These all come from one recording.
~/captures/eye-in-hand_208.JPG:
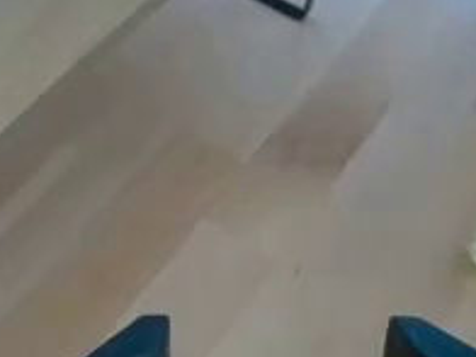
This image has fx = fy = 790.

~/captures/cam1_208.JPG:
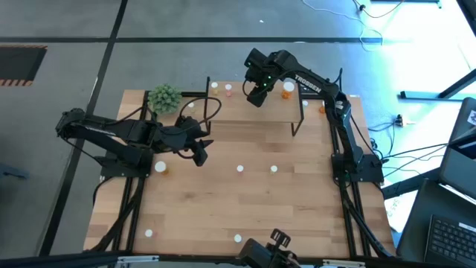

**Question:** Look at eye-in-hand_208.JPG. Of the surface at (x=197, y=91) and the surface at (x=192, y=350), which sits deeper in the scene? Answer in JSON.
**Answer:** {"estimate": "surface at (x=197, y=91)"}

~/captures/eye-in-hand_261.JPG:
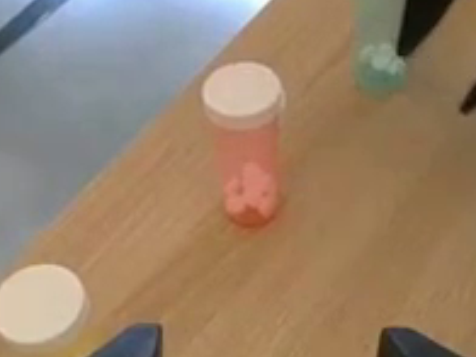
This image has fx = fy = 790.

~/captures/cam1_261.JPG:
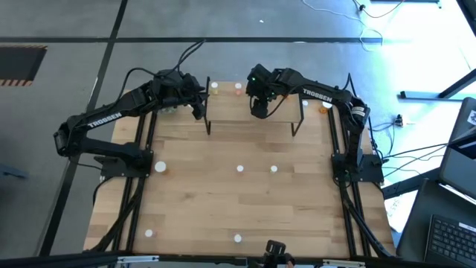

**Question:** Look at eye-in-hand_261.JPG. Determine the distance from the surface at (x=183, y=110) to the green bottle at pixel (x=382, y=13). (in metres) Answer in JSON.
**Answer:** {"estimate_m": 0.095}

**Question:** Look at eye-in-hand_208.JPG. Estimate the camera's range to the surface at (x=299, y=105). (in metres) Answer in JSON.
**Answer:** {"estimate_m": 0.511}

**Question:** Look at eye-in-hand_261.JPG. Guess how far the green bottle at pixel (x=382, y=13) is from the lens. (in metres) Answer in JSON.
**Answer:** {"estimate_m": 0.335}

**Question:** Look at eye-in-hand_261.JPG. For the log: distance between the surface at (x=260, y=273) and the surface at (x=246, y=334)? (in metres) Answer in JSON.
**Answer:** {"estimate_m": 0.027}

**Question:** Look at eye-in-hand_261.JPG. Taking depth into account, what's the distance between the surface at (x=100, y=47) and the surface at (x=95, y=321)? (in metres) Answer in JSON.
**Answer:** {"estimate_m": 1.861}

